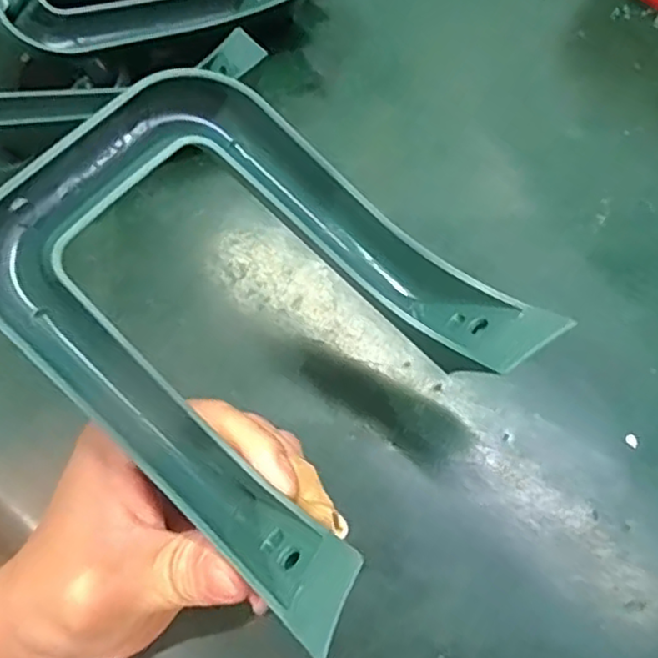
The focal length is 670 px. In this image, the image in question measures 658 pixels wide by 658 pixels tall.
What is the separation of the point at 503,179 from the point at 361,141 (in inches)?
3.28

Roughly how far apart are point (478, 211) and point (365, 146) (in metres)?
0.074

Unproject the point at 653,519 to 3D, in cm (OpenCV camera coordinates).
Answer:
(15.5, 9.1, 30.6)

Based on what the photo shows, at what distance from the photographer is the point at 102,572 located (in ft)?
0.699

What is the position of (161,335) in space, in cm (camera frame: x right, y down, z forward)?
(-8.6, 0.3, 35.5)

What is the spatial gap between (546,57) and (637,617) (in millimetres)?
310

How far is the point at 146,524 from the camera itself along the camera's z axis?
0.234 m

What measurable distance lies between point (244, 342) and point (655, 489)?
21.7cm

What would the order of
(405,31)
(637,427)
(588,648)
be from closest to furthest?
(588,648), (637,427), (405,31)

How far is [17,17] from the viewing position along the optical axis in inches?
14.00

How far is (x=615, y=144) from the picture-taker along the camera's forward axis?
366 millimetres

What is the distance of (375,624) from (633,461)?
0.145 m

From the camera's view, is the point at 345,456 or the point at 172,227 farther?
the point at 172,227

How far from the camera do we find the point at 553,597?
296mm

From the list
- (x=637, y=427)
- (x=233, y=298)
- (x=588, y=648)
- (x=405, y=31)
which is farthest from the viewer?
(x=405, y=31)

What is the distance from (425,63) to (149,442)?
28.7cm

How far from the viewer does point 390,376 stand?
33.9 cm

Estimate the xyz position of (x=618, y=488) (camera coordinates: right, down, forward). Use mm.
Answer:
(140, 77, 311)

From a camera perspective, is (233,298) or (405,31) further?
(405,31)

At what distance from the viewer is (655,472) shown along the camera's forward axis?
1.024 feet

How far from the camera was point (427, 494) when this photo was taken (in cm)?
31.9

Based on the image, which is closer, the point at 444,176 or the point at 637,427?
the point at 637,427

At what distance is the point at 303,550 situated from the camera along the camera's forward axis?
0.201 meters
